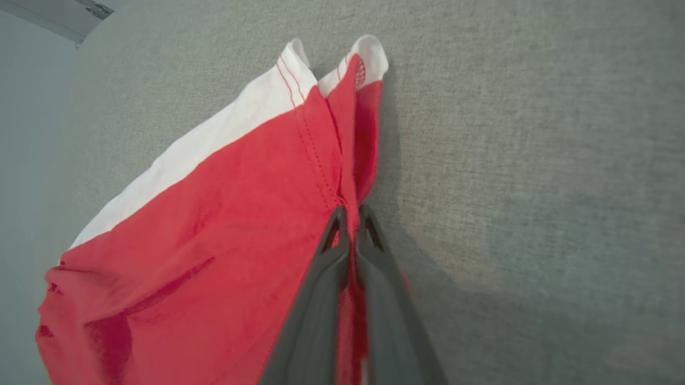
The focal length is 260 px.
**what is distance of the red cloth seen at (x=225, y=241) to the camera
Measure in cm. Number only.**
14.4

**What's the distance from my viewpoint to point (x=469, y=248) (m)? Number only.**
0.098

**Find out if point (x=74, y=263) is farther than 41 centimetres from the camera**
Nope

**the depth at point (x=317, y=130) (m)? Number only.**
0.123

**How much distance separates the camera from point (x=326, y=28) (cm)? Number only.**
14.5

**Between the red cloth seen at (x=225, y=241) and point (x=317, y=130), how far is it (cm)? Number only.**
7.9

